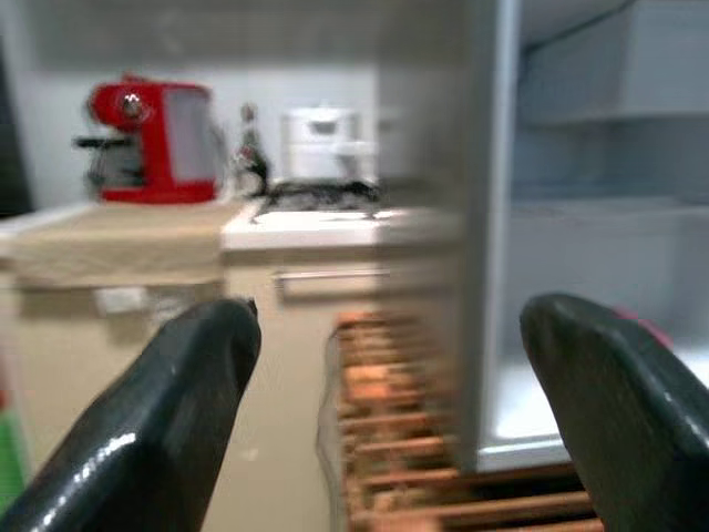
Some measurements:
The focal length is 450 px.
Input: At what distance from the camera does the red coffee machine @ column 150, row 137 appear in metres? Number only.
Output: 0.983
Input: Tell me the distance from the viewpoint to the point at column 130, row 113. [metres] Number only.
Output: 0.964
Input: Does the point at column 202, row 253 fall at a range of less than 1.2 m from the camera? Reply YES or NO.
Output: YES
